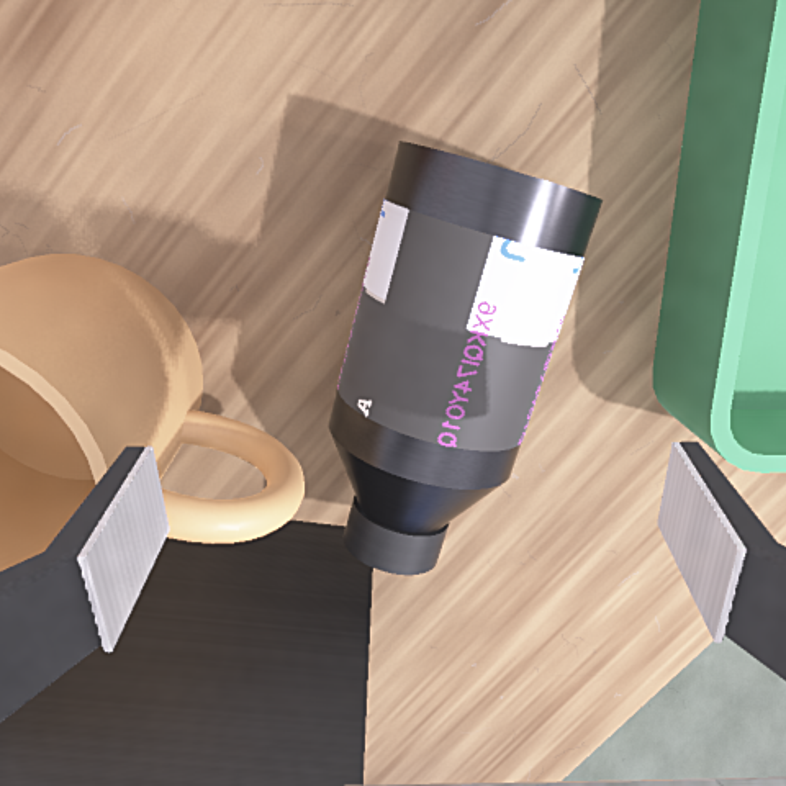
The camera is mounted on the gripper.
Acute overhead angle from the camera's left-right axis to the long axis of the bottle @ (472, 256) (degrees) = 75
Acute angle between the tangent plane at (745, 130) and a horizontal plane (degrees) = 90
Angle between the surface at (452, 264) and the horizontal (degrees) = 20
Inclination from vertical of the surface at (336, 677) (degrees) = 20
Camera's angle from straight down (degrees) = 18
